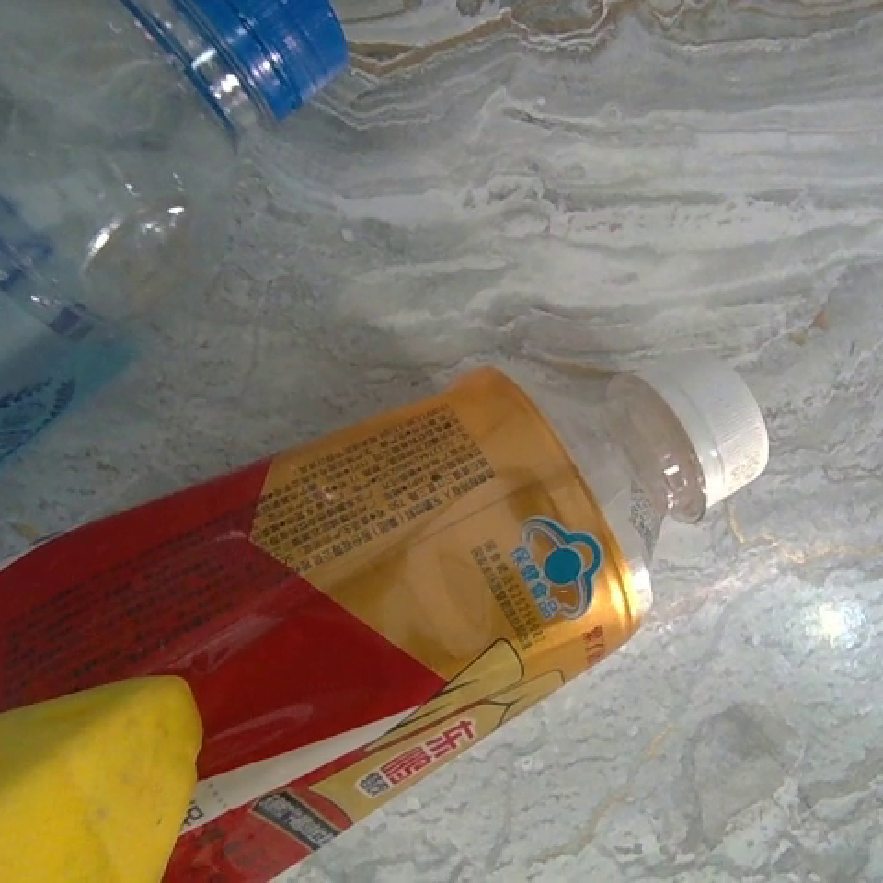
In the image from the wrist camera, what shift lines the gripper up on the blue cap at <295, 50>?
[A] left by 1.6 inches, then down by 3.1 inches [B] left by 1.6 inches, then up by 3.1 inches [C] right by 1.6 inches, then up by 3.1 inches [D] right by 1.6 inches, then down by 3.1 inches
Answer:
[B] left by 1.6 inches, then up by 3.1 inches
Is the gripper to the left of the plastic bottle at <370, 589> in the image?
[A] No [B] Yes
Answer:
[A] No
What's the remaining forward stroke to the blue cap at <295, 50>?
[A] 4.7 inches [B] 2.4 inches
Answer:
[B] 2.4 inches
Vertical offset of the plastic bottle at <370, 589> w.r.t. gripper axis, end-effector frame.
Answer:
Up by 0.4 inches
